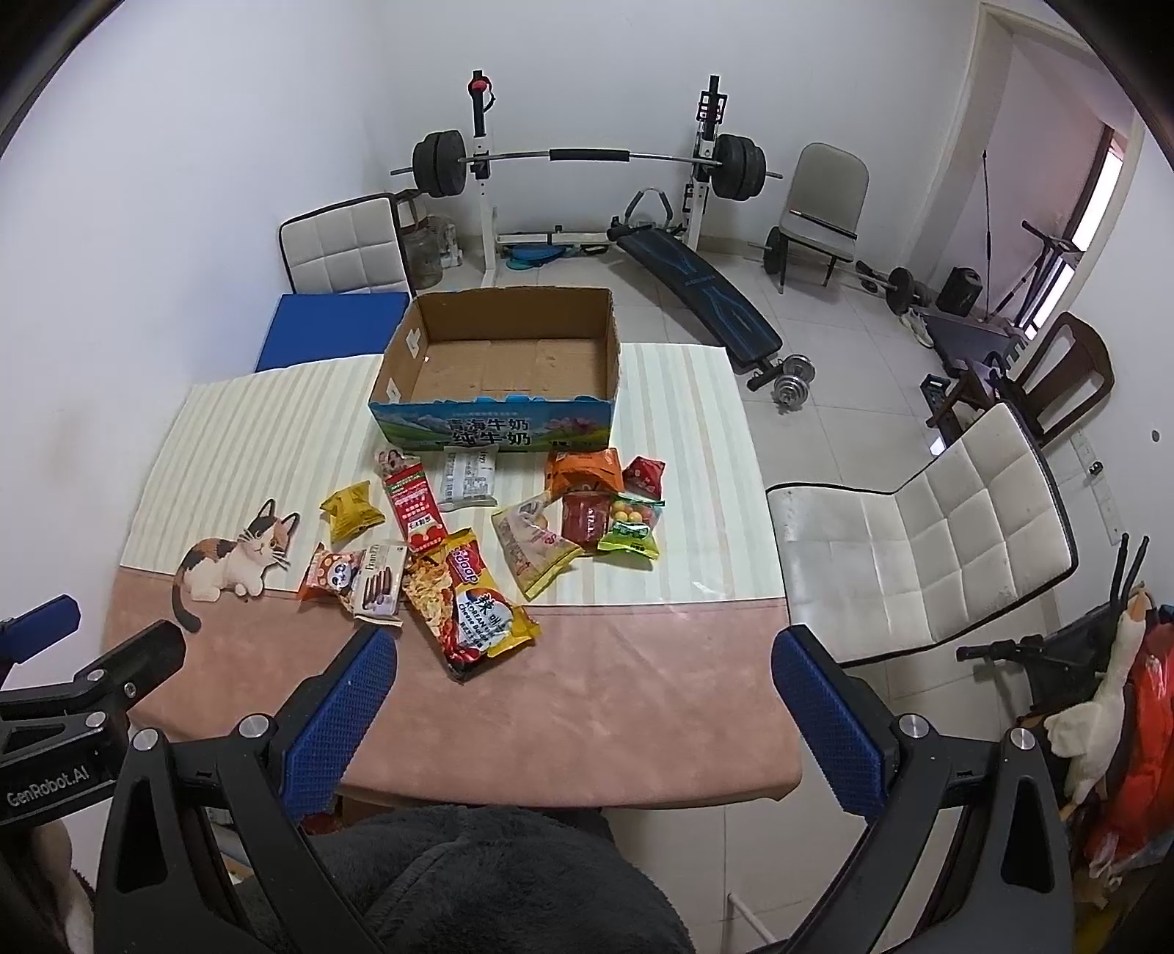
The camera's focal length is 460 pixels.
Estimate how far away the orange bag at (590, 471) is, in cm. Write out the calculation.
Actual span ~ 9.7 cm
Edges: (545, 476), (620, 468)
Span in pixels = sqrt((620 - 545)**2 + (476 - 468)**2) = 75 px
Distance = focal length * actual span / span in pixels = 460 * 9.7 / 75 = 59.5 cm
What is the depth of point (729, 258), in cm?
209.9
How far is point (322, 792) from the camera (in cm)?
7.0
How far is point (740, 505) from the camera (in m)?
0.581
